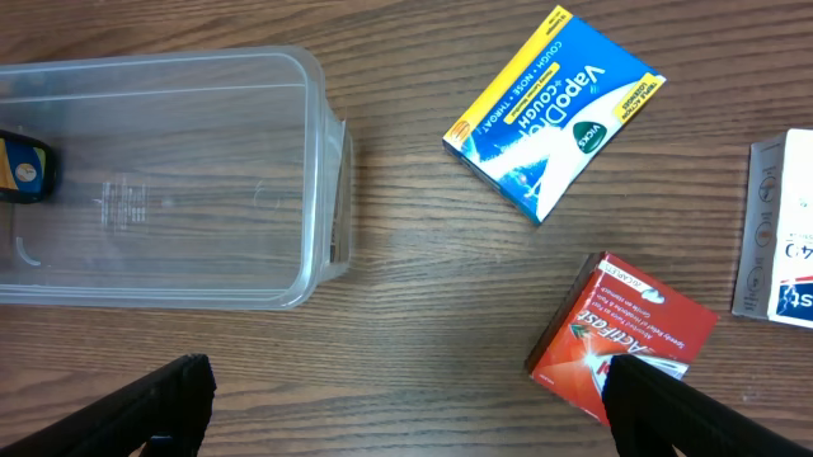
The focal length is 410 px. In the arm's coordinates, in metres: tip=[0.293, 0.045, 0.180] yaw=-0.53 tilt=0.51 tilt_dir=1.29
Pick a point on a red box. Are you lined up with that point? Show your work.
Red box: at (623, 342)
Going straight down, the gripper lands at: (443, 295)
Offset right in the picture ≈ 0.103 m
Offset up in the picture ≈ -0.021 m
Picture right, in the arm's axes = (cos(yaw), sin(yaw)) = (cos(-0.53), sin(-0.53)) = (0.863, -0.506)
Picture up, in the arm's axes = (-sin(yaw), cos(yaw)) = (0.506, 0.863)
Move = offset right * picture right + offset up * picture up = 0.103 * (0.863, -0.506) + (-0.021) * (0.506, 0.863) = (0.078, -0.070) m
Goal = tip + move = (0.293, 0.045) + (0.078, -0.070) = (0.371, -0.025) m
Length of the move = sqrt(0.078^2 + (-0.070)^2) = 0.105 m
Lined up (within 0.02 m)? 0.105 >= 0.02, so no
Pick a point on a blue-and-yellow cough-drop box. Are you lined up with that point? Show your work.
Blue-and-yellow cough-drop box: at (555, 112)
Going straight down, the gripper lands at: (443, 295)
Offset right in the picture ≈ 0.070 m
Offset up in the picture ≈ 0.114 m
Picture right, in the arm's axes = (cos(yaw), sin(yaw)) = (cos(-0.53), sin(-0.53)) = (0.863, -0.506)
Picture up, in the arm's axes = (-sin(yaw), cos(yaw)) = (0.506, 0.863)
Move = offset right * picture right + offset up * picture up = 0.070 * (0.863, -0.506) + 0.114 * (0.506, 0.863) = (0.118, 0.063) m
Goal = tip + move = (0.293, 0.045) + (0.118, 0.063) = (0.411, 0.108) m
Length of the move = sqrt(0.118^2 + 0.063^2) = 0.134 m
Lined up (within 0.02 m)? 0.134 >= 0.02, so no
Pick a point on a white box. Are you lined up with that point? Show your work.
White box: at (786, 248)
Going straight down, the gripper lands at: (443, 295)
Offset right in the picture ≈ 0.185 m
Offset up in the picture ≈ 0.032 m
Picture right, in the arm's axes = (cos(yaw), sin(yaw)) = (cos(-0.53), sin(-0.53)) = (0.863, -0.506)
Picture up, in the arm's axes = (-sin(yaw), cos(yaw)) = (0.506, 0.863)
Move = offset right * picture right + offset up * picture up = 0.185 * (0.863, -0.506) + 0.032 * (0.506, 0.863) = (0.176, -0.066) m
Goal = tip + move = (0.293, 0.045) + (0.176, -0.066) = (0.469, -0.021) m
Length of the move = sqrt(0.176^2 + (-0.066)^2) = 0.188 m
Lined up (within 0.02 m)? 0.188 >= 0.02, so no
